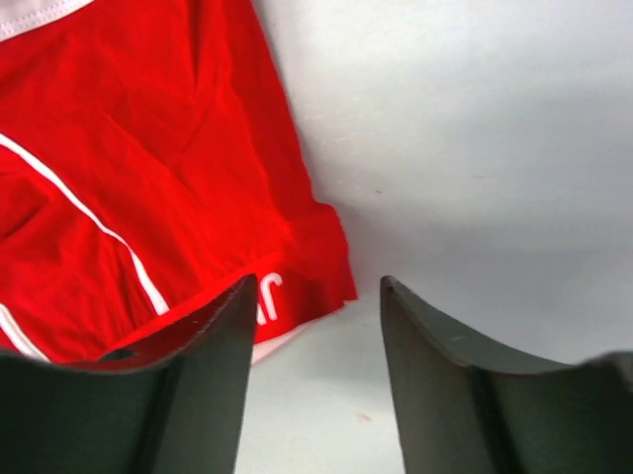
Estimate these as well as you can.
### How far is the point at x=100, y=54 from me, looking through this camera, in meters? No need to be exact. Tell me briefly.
In camera coordinates, the point at x=100, y=54 has a depth of 0.17 m.

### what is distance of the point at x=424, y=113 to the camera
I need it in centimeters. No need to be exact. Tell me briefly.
From the lens, the point at x=424, y=113 is about 15 cm away.

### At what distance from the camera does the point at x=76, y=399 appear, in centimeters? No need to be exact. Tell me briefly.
The camera sees the point at x=76, y=399 at a depth of 5 cm.

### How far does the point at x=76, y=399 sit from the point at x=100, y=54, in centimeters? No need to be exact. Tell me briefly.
The point at x=76, y=399 lies at a distance from the point at x=100, y=54 of about 17 cm.

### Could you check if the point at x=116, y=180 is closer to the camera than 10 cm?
no

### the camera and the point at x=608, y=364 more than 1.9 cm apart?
yes

